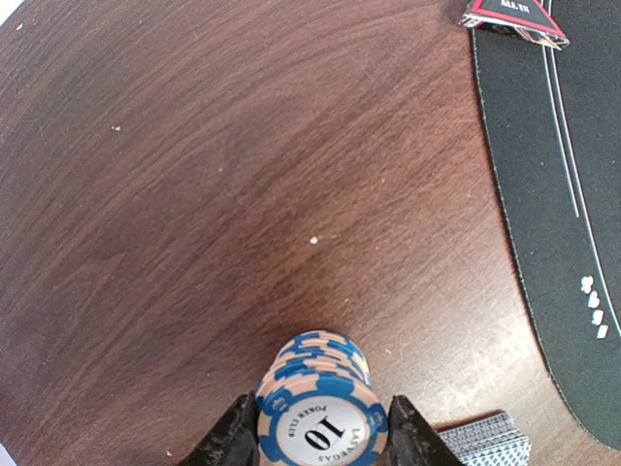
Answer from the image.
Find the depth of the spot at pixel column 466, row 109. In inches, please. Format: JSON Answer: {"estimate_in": 5.2}
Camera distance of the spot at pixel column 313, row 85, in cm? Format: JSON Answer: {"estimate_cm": 13.2}
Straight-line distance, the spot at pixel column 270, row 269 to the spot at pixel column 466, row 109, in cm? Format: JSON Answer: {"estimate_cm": 11.4}
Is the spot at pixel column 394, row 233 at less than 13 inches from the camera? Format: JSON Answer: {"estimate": true}
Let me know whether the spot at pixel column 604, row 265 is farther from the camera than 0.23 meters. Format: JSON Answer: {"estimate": false}
